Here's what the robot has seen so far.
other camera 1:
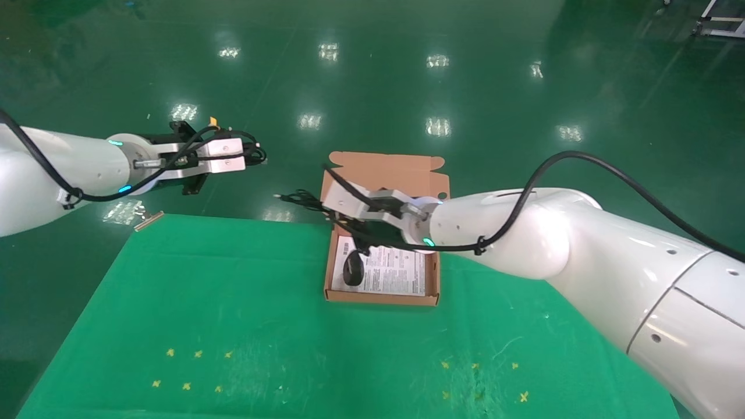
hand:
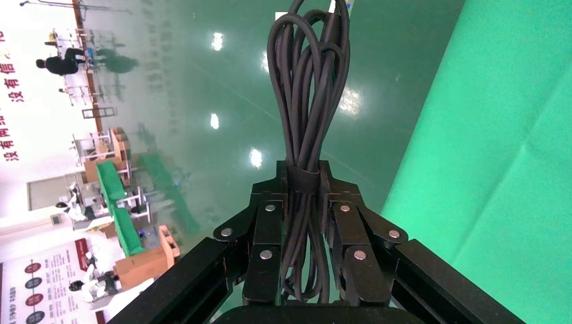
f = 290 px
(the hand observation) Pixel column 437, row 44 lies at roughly thirty-five centimetres from the camera.
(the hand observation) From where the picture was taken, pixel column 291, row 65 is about fifteen centimetres away.
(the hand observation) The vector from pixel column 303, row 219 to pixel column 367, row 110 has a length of thirty-three centimetres.
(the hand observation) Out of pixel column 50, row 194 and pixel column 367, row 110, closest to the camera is pixel column 367, row 110.
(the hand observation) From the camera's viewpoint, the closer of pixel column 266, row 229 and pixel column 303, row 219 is pixel column 266, row 229.
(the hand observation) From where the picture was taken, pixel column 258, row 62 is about sixty-four centimetres away.
